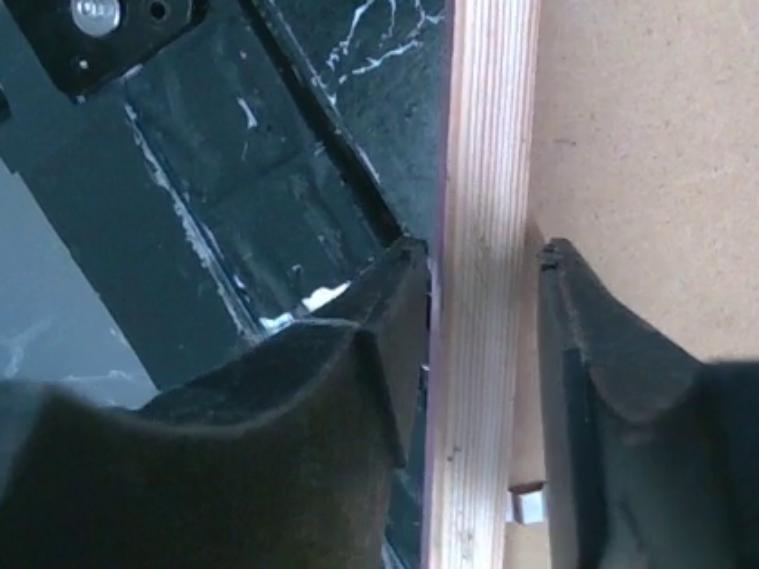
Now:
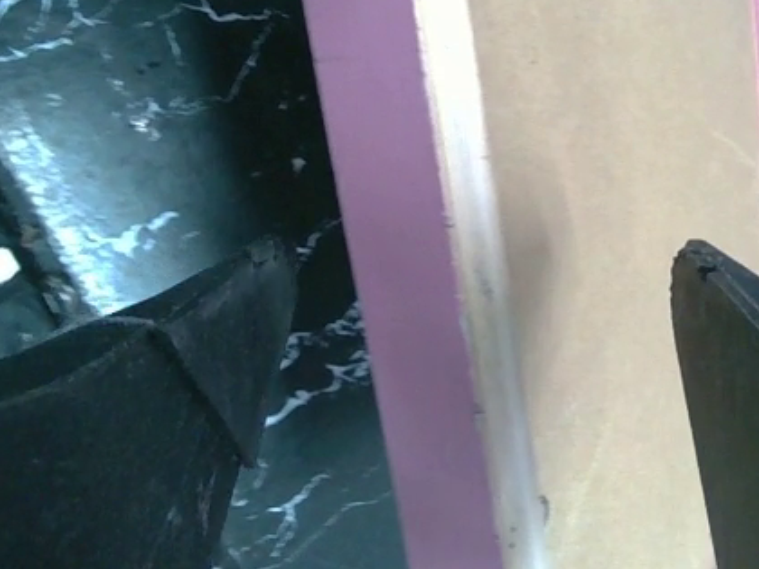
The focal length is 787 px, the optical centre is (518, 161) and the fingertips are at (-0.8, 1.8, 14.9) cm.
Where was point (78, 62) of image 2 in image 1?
[429, 63]
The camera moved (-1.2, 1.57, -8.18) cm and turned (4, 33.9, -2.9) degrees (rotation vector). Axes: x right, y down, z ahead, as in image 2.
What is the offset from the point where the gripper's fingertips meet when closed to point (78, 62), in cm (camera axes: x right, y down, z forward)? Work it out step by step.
Match in image 1: (429, 63)
Lens distortion: small
Corrected for the turn = (429, 63) rotated by (-4, -33.9, 2.9) degrees = (-141, 79)
Shift in x = -141 − 78 = -219 px
Pixels from centre = -141 − 518 = -659 px
Depth = (focal length × move right − pixels from centre × move ahead) ÷ shift = (787 × (-1.2) − (-659) × (-8.18)) ÷ (-219) = (-944.4 − 5390.62) ÷ (-219) = -6335.02 ÷ (-219) = 28.9 cm
Right of the camera ≈ -16.3 cm
Down from the camera ≈ -3.7 cm
From the fingertips = (right, down, depth) − fingertips = (-16.3, -3.7, 28.9) − (-0.8, 1.8, 14.9) = (-15.5, -5.5, 14.0) cm
Is that point where the fingertips would close? no
